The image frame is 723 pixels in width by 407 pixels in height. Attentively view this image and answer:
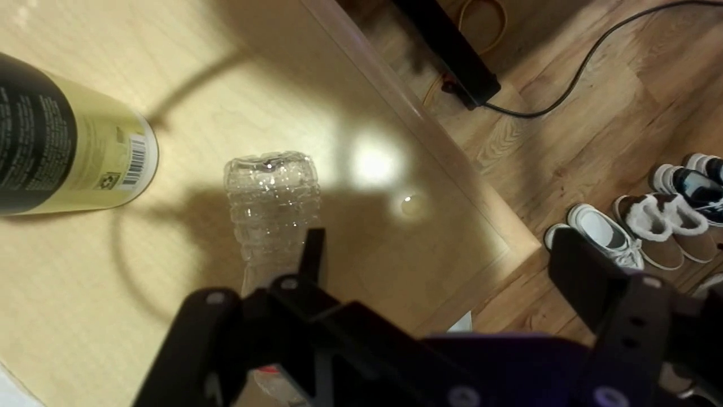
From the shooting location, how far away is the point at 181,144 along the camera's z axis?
1.090ft

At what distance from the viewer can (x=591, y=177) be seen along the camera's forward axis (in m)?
1.179

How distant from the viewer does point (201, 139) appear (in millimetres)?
333

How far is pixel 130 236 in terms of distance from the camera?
33.3cm

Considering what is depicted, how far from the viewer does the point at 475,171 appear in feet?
1.147

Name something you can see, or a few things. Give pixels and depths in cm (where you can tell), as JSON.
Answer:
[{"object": "black bar", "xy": [448, 47], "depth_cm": 105.3}, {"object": "desk", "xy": [367, 255], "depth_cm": 34.5}, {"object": "cable", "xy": [573, 85]}, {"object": "yellow-and-black canister", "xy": [96, 142], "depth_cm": 23.7}, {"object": "clear bottle", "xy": [271, 198]}]

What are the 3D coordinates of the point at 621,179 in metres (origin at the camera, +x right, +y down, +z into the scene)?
(0.735, -0.071, 1.187)

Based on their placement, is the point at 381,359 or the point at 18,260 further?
the point at 18,260

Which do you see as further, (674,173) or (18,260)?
(674,173)

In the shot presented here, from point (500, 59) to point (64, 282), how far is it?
1.116 meters

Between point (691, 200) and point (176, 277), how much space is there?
1350 millimetres

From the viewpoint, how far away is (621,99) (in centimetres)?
117.5

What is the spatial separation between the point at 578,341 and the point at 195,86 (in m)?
1.225

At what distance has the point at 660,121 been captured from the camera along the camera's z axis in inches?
46.71

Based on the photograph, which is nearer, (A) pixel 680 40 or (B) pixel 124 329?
(B) pixel 124 329

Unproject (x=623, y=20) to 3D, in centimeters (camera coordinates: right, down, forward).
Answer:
(72.5, -51.6, 116.0)

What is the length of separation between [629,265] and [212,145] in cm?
117.8

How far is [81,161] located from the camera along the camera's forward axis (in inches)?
8.89
